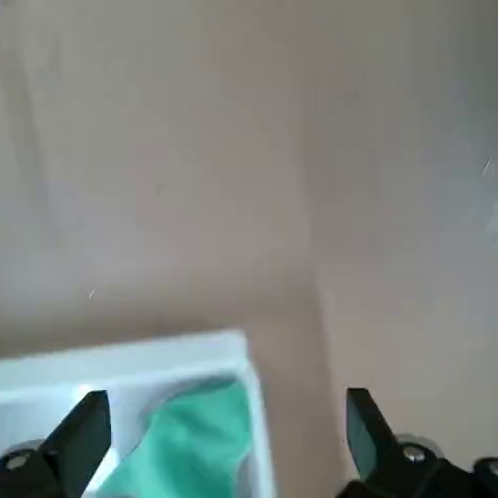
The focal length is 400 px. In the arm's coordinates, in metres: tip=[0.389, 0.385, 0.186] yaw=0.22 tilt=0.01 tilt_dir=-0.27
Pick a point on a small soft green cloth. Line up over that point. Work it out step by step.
Small soft green cloth: pixel (193, 448)
Where the gripper would land: (242, 289)
Error right in the picture ≈ -0.041 m
Error up in the picture ≈ -0.123 m
Picture right, in the arm's axes = (cos(yaw), sin(yaw)) = (cos(0.22), sin(0.22)) = (0.976, 0.218)
Picture up, in the arm's axes = (-sin(yaw), cos(yaw)) = (-0.218, 0.976)
Move = error right × picture right + error up × picture up = -0.041 × (0.976, 0.218) + (-0.123) × (-0.218, 0.976) = (-0.013, -0.129) m
New position = tip + move = (0.389, 0.385) + (-0.013, -0.129) = (0.376, 0.256) m
Distance to move = √((-0.013)² + (-0.129)²) = 0.130 m
Lined up to begin with (within 0.02 m)? 0.130 ≥ 0.02, so no
